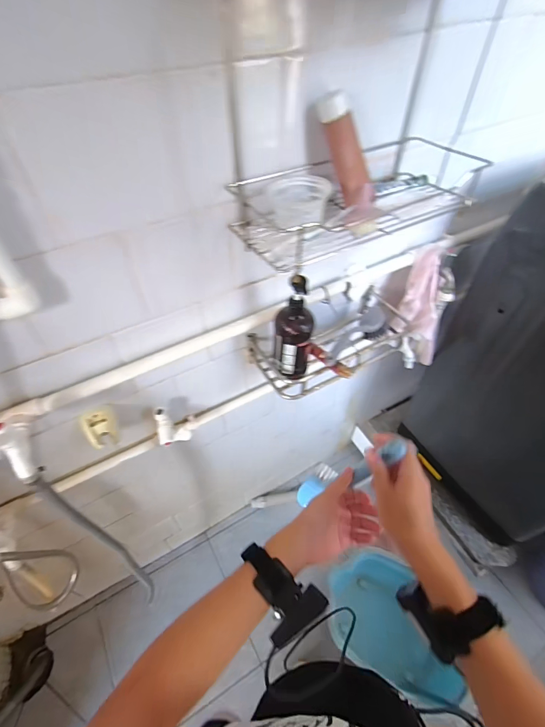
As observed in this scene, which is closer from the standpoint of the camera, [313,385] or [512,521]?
[313,385]

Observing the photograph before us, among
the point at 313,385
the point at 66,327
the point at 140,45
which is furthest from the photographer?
the point at 313,385

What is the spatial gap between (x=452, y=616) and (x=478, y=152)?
1.44 metres

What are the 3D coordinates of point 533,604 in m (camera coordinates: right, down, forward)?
(0.872, 0.805, 1.189)

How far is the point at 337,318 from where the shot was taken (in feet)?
2.77

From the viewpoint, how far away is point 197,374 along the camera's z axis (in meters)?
0.72

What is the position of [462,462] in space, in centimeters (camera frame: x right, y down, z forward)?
(58.7, 30.7, 110.0)

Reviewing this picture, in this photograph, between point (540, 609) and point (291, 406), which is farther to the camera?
point (540, 609)

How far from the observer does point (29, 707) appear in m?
1.04

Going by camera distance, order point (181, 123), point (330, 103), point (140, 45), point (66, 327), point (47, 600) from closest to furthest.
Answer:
point (140, 45) < point (181, 123) < point (330, 103) < point (66, 327) < point (47, 600)

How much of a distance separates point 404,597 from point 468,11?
72.1cm

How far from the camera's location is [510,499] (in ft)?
3.26

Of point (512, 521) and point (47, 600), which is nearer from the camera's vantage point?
point (47, 600)

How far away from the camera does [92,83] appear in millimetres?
358

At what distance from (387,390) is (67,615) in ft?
4.51

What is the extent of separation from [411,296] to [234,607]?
690 mm

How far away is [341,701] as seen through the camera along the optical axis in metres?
0.51

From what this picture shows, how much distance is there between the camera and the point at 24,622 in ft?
3.71

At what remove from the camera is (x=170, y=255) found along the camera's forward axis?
0.51 metres

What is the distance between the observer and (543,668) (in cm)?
113.1

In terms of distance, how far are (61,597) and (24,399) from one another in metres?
0.50

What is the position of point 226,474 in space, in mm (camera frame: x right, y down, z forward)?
(-147, 357, 1140)

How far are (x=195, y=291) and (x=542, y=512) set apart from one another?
1033mm
